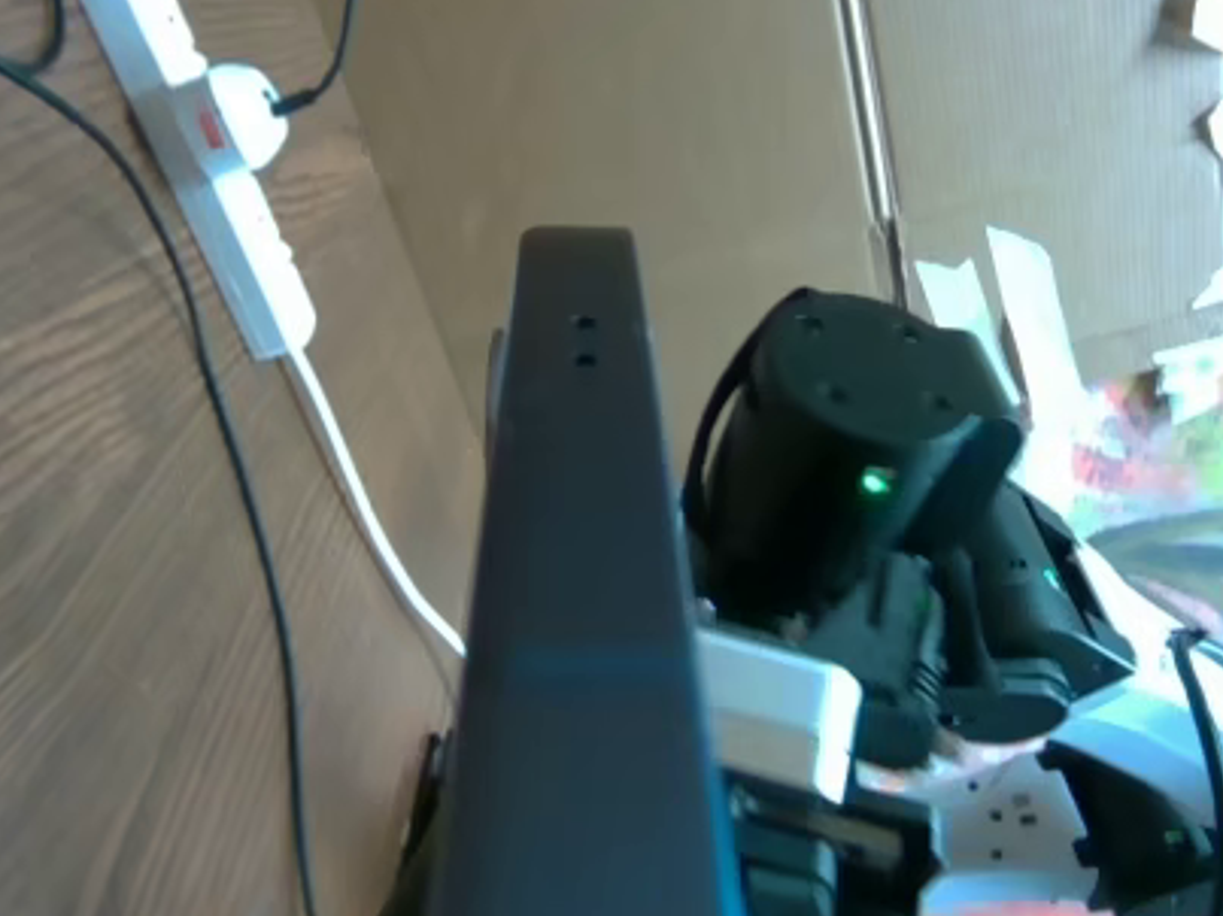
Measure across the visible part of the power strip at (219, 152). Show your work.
Physical span ≈ 6.7 cm
Edges: (168, 178), (285, 121)
Apparent span = √((285 − 168)² + (178 − 121)²) = 130 px
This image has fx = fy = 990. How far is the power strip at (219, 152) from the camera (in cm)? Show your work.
Depth = focal length × physical span / apparent span = 990 × 6.7 / 130 = 51.0 cm
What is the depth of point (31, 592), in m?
0.343
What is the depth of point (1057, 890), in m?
0.463
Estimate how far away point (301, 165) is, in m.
0.717
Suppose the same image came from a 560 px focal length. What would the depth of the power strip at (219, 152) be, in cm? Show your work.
Depth = focal length × physical span / apparent span = 560 × 6.7 / 130 = 28.9 cm
